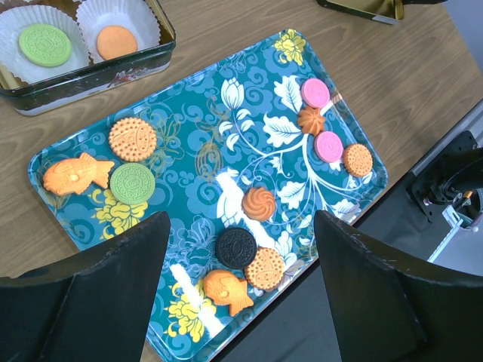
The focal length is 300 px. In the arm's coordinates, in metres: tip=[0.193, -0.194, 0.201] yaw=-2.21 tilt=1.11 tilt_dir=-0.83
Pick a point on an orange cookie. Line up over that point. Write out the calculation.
Orange cookie: at (133, 139)
Going straight down, the gripper lands at: (181, 231)
Offset right in the image: about -0.056 m
Offset up in the image: about 0.094 m
Image right, in the arm's axes = (cos(yaw), sin(yaw)) = (cos(-2.21), sin(-2.21)) = (-0.597, -0.803)
Image up, in the arm's axes = (-sin(yaw), cos(yaw)) = (0.803, -0.597)
Move = offset right * image right + offset up * image up = -0.056 * (-0.597, -0.803) + 0.094 * (0.803, -0.597) = (0.109, -0.011) m
Goal = tip + move = (0.193, -0.194) + (0.109, -0.011) = (0.302, -0.205) m
Length of the move = sqrt(0.109^2 + (-0.011)^2) = 0.110 m
Lined up before the move (within 0.02 m)? 0.110 >= 0.02, so no
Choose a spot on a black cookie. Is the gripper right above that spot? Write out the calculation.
Black cookie: at (235, 248)
Going straight down, the gripper lands at: (181, 231)
Offset right in the image: about 0.057 m
Offset up in the image: about -0.019 m
Image right, in the arm's axes = (cos(yaw), sin(yaw)) = (cos(-2.21), sin(-2.21)) = (-0.597, -0.803)
Image up, in the arm's axes = (-sin(yaw), cos(yaw)) = (0.803, -0.597)
Move = offset right * image right + offset up * image up = 0.057 * (-0.597, -0.803) + (-0.019) * (0.803, -0.597) = (-0.049, -0.034) m
Goal = tip + move = (0.193, -0.194) + (-0.049, -0.034) = (0.144, -0.228) m
Length of the move = sqrt((-0.049)^2 + (-0.034)^2) = 0.060 m
Lined up (within 0.02 m)? 0.060 >= 0.02, so no
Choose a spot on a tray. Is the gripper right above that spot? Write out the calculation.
Tray: at (230, 137)
Going straight down, the gripper lands at: (181, 231)
Offset right in the image: about 0.054 m
Offset up in the image: about 0.113 m
Image right, in the arm's axes = (cos(yaw), sin(yaw)) = (cos(-2.21), sin(-2.21)) = (-0.597, -0.803)
Image up, in the arm's axes = (-sin(yaw), cos(yaw)) = (0.803, -0.597)
Move = offset right * image right + offset up * image up = 0.054 * (-0.597, -0.803) + 0.113 * (0.803, -0.597) = (0.059, -0.111) m
Goal = tip + move = (0.193, -0.194) + (0.059, -0.111) = (0.252, -0.305) m
Length of the move = sqrt(0.059^2 + (-0.111)^2) = 0.126 m
Lined up (within 0.02 m)? 0.126 >= 0.02, so no
